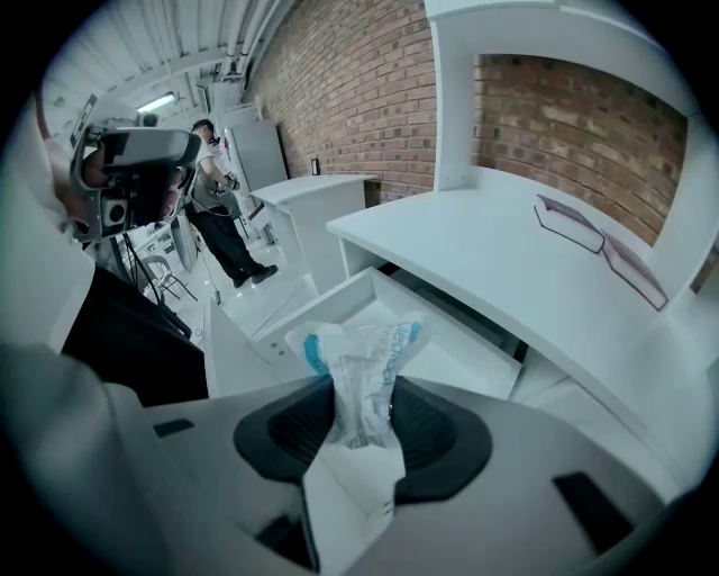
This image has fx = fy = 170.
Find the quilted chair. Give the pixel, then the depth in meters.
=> Can't see any quilted chair
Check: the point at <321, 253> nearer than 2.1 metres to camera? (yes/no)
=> Yes
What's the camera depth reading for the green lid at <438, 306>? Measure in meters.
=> Not in view
